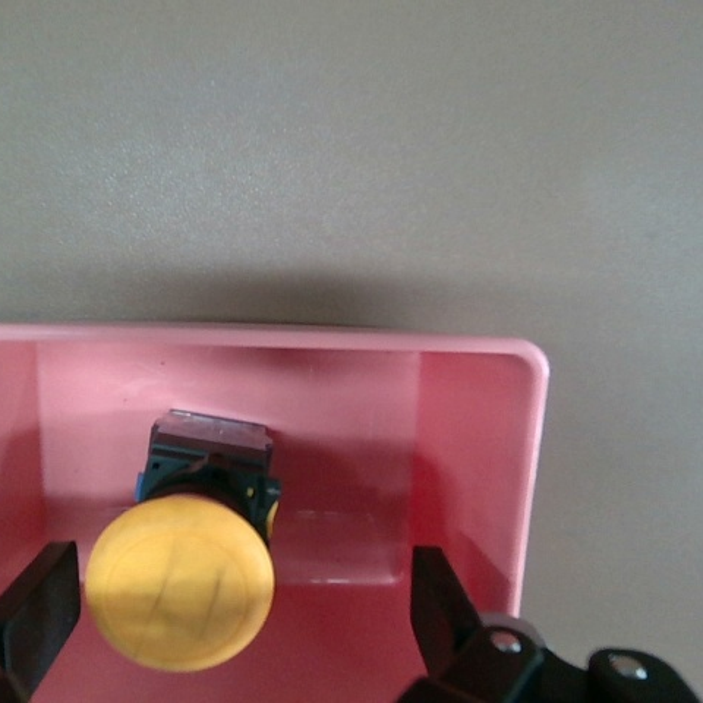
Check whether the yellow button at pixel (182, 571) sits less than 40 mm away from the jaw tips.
No
